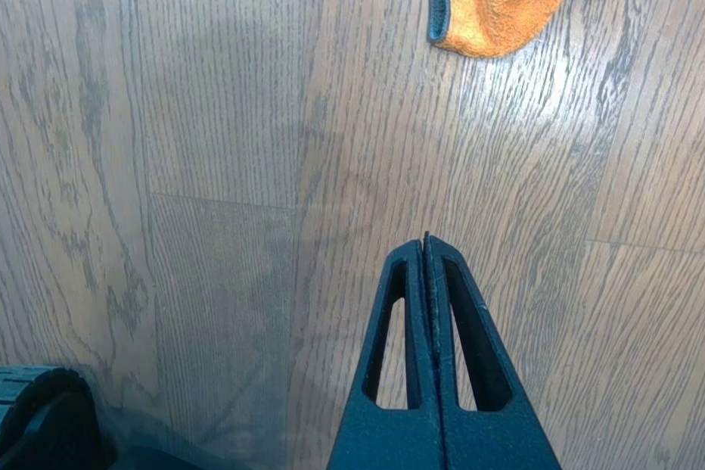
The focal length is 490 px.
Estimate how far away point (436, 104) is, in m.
0.39
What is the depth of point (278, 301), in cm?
45.5
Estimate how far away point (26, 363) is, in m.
0.49
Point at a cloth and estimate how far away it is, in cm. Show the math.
Position in the image: (477, 27)
Opposite edges: (429, 28), (541, 28)
Apparent span = 541 - 429 = 112 px
True span: about 8.2 cm
Depth = focal length * true span / apparent span = 490 * 8.2 / 112 = 35.9 cm
